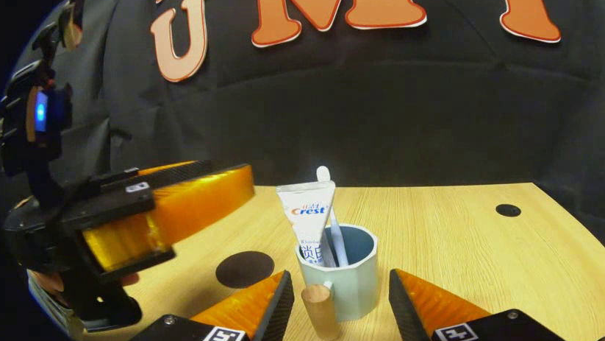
Compared with the point at (264, 286), is the point at (315, 74) farther from the camera? Answer: yes
Compared with the point at (493, 253), is the point at (478, 85) farther from the camera? Answer: yes
Compared with the point at (359, 44), is the point at (359, 180) farther from the camera? Answer: yes
